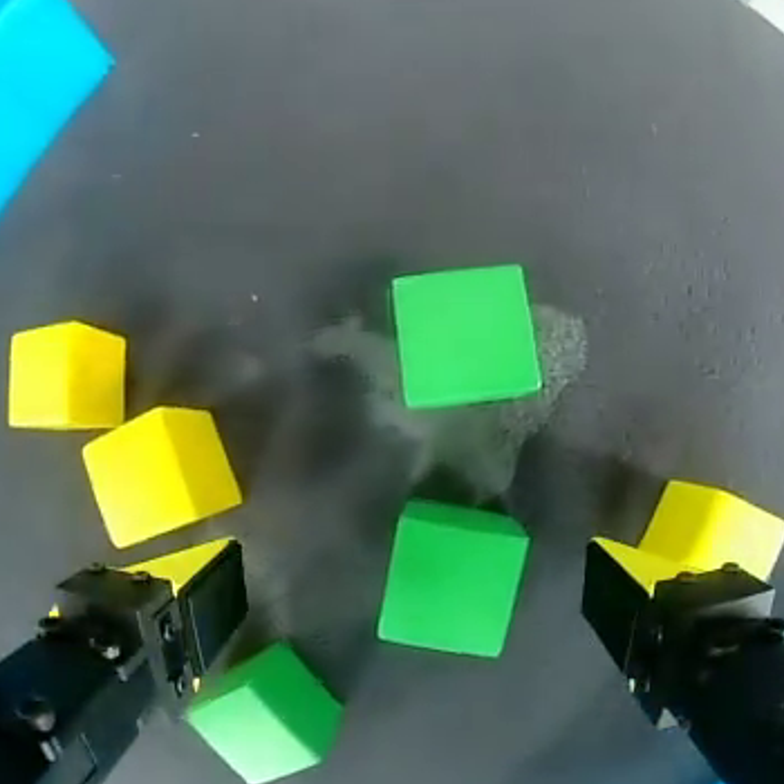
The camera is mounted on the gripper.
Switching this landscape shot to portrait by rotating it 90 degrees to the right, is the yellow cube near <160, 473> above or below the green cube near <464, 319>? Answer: above
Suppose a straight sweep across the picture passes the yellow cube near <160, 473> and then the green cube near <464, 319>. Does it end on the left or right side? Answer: right
